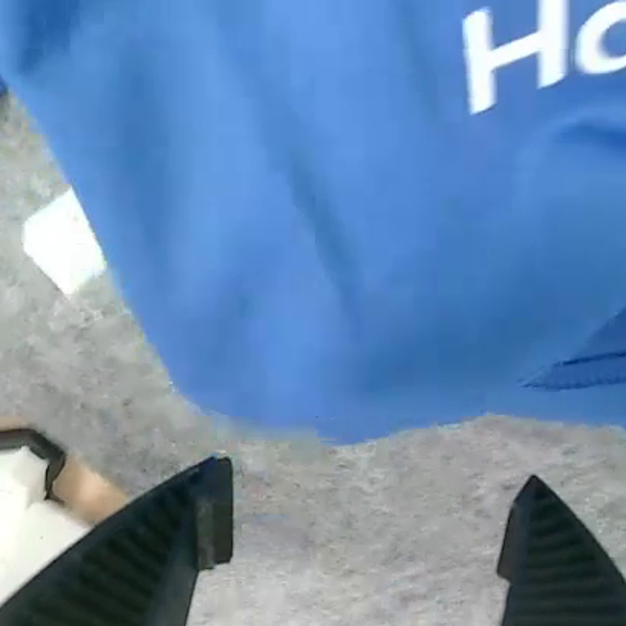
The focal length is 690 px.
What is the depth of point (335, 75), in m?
0.15
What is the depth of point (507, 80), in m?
0.14
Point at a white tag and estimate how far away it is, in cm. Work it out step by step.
Pixel: (63, 242)
Opposite edges: (40, 210), (90, 279)
Apparent size = sqrt((90 - 40)^2 + (279 - 210)^2) = 85 px
Real size ≈ 2.2 cm
Depth = focal length * real size / apparent size = 690 * 2.2 / 85 = 17.9 cm
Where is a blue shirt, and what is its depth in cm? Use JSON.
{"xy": [326, 216], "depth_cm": 16.1}
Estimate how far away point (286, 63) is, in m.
0.15
